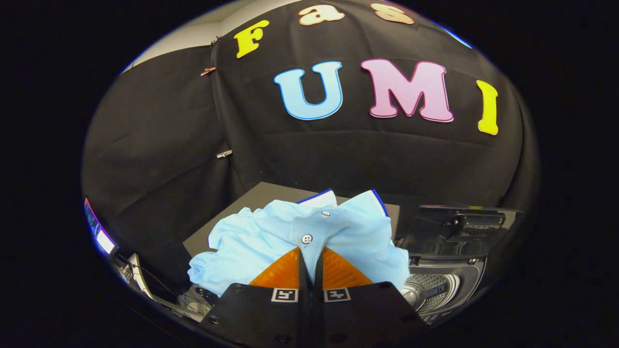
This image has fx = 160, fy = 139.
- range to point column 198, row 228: 91cm
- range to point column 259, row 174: 109cm
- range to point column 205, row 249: 27cm
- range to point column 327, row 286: 8cm
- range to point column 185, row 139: 71cm
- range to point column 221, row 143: 93cm
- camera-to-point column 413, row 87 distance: 44cm
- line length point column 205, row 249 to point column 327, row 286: 34cm
